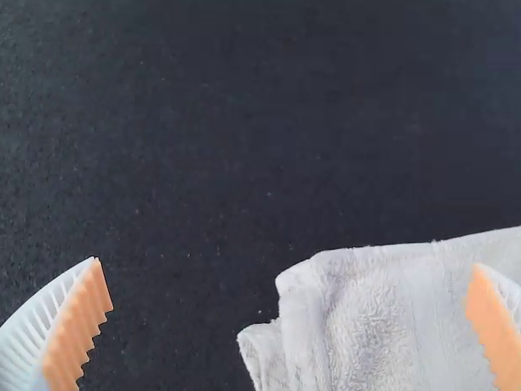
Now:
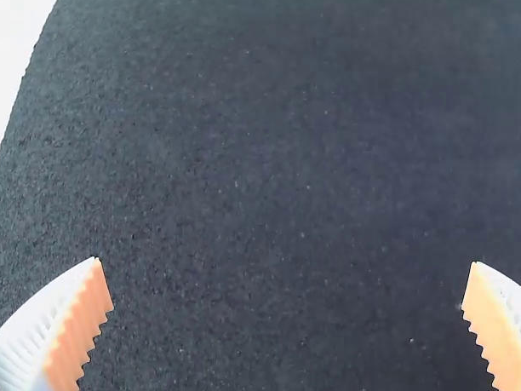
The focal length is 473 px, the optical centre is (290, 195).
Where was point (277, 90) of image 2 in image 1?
[115, 65]
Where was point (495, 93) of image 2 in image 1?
[359, 30]
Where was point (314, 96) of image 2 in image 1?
[152, 64]
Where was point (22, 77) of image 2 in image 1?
out of view
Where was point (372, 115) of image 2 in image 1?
[211, 74]
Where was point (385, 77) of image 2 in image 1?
[228, 32]
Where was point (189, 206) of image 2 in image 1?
[35, 197]
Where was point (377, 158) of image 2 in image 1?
[214, 118]
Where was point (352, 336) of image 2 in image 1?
[193, 312]
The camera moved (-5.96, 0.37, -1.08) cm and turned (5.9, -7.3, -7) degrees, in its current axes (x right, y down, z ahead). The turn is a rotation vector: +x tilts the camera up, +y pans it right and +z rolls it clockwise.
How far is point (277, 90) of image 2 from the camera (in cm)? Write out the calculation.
In image 1: (115, 65)
Lens distortion: too large to triangulate
Estimated depth ~ 30.9 cm
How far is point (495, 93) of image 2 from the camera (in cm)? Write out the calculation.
In image 1: (359, 30)
Lens distortion: too large to triangulate
Estimated depth ~ 33.4 cm
